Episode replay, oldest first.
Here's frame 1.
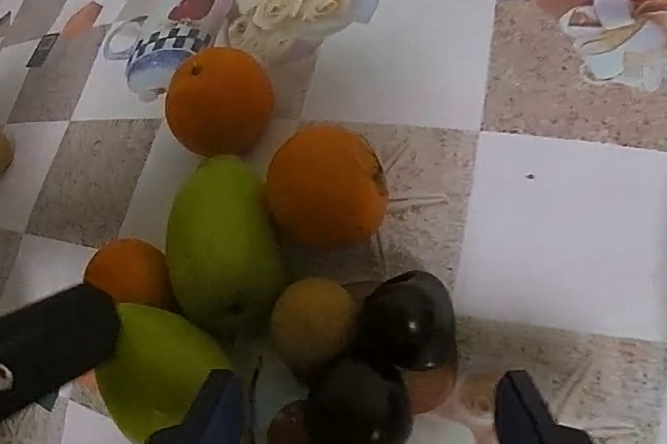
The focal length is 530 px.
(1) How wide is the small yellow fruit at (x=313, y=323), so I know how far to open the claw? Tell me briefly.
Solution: roughly 26 mm
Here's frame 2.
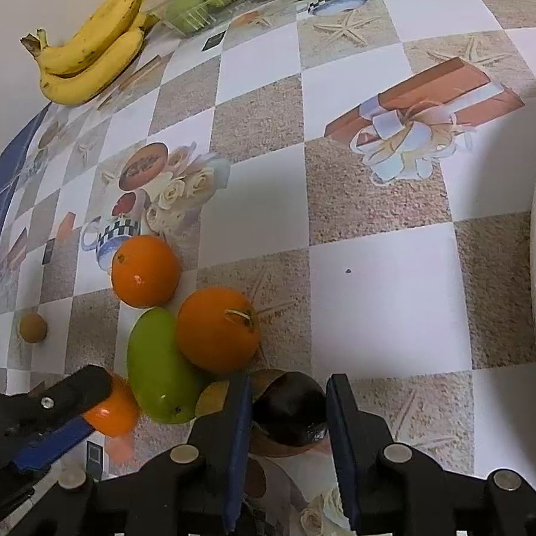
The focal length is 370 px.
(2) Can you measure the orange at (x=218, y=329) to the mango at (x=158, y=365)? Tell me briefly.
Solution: 34 mm or so.
